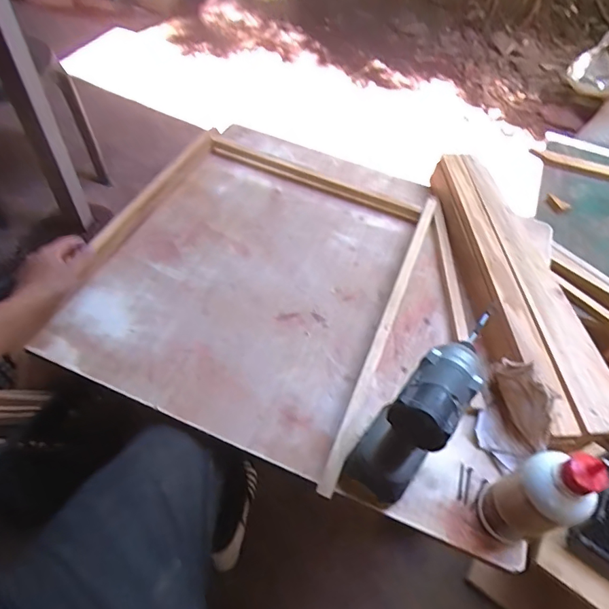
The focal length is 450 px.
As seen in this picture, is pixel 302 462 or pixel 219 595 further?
pixel 219 595

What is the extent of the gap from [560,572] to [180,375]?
73.2 cm

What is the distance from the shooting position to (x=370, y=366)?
64.6 cm

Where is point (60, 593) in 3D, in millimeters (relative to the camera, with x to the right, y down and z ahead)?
(-266, 314, 486)

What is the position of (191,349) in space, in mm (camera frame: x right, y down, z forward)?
(-171, 68, 673)

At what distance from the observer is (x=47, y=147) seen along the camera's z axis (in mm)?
1414

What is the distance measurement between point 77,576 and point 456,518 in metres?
0.453

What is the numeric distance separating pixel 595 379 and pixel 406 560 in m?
0.663

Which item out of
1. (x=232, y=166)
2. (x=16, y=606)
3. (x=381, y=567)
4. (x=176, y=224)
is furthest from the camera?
(x=381, y=567)

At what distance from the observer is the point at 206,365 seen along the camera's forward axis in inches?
26.11

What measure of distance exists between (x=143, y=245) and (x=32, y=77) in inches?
27.85

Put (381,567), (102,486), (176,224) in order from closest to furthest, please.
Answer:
(102,486)
(176,224)
(381,567)

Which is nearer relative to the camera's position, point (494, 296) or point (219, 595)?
point (494, 296)

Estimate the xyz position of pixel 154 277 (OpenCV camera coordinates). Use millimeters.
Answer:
(-252, -45, 750)

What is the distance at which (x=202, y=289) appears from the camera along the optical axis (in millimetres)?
755

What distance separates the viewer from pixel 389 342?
28.16 inches

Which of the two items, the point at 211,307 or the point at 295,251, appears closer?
the point at 211,307

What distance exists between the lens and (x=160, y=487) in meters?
0.573

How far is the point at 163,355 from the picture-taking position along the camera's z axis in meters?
0.668

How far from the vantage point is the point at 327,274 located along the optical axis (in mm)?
796

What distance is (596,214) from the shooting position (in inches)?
45.23

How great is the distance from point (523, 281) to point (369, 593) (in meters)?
0.804

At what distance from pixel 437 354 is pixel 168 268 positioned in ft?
1.650
